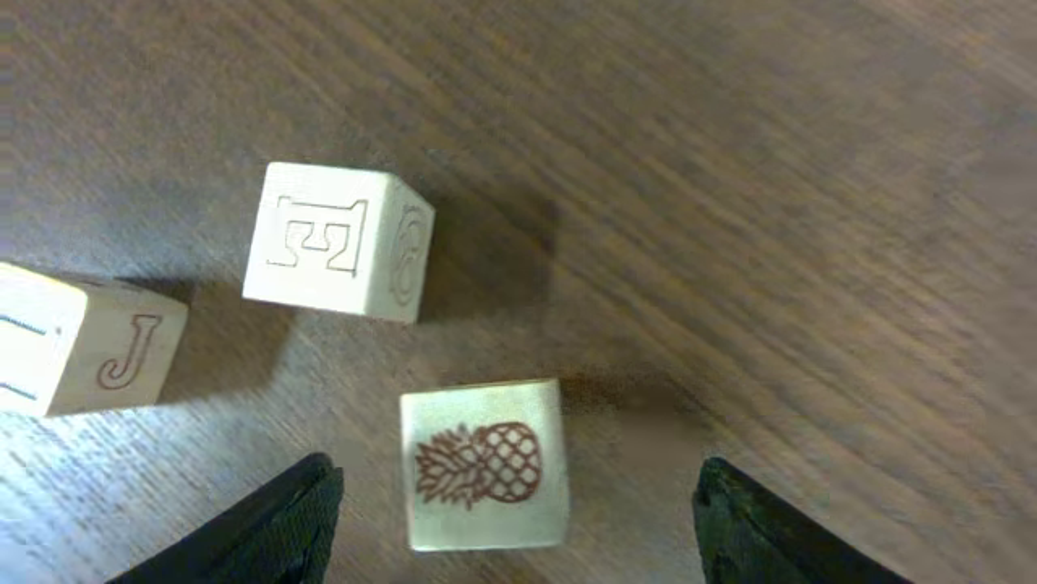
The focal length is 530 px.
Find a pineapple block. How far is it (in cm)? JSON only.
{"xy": [483, 464], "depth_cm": 9.9}
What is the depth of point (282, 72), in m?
0.153
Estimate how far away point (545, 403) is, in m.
0.099
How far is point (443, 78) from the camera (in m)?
0.145
